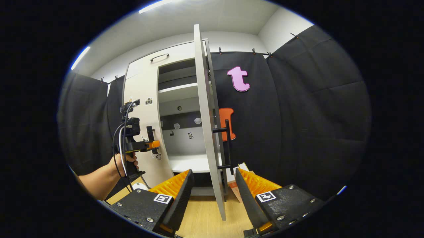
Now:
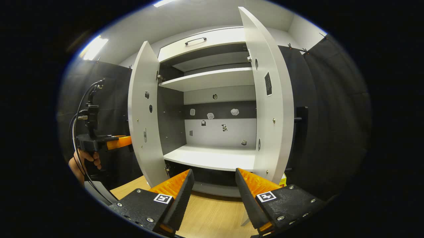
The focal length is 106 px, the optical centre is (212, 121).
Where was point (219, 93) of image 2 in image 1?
[183, 105]
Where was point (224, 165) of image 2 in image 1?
[197, 168]
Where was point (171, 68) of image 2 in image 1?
hidden
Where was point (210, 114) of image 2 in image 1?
[176, 124]
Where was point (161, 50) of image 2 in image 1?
[130, 66]
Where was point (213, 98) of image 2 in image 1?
[178, 109]
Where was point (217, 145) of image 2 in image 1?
[186, 152]
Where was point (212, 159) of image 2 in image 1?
[184, 164]
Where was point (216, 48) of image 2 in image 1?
[178, 64]
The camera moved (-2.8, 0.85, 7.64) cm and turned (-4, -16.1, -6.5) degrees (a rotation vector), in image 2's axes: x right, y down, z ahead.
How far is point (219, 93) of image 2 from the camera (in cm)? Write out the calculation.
Same point in image 1: (183, 105)
Lens distortion: too large to triangulate
Estimated depth ~ 60.6 cm
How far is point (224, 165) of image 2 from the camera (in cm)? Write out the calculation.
Same point in image 1: (197, 168)
Lens distortion: too large to triangulate
Estimated depth ~ 41.8 cm
